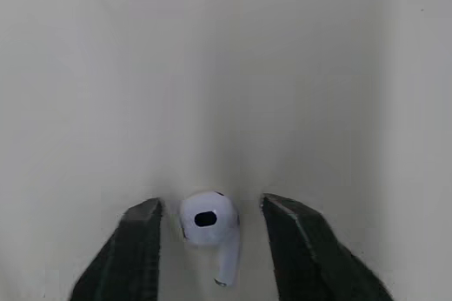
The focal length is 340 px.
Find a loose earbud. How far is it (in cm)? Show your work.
Pixel: (208, 223)
Edges: (189, 241), (239, 236)
Apparent span = sqrt((239 - 189)^2 + (241 - 236)^2) = 50 px
Physical span: about 1.5 cm
Depth = focal length * physical span / apparent span = 340 * 1.5 / 50 = 10.2 cm
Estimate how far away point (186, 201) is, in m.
0.101
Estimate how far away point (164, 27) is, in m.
0.090
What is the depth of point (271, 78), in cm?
9.3
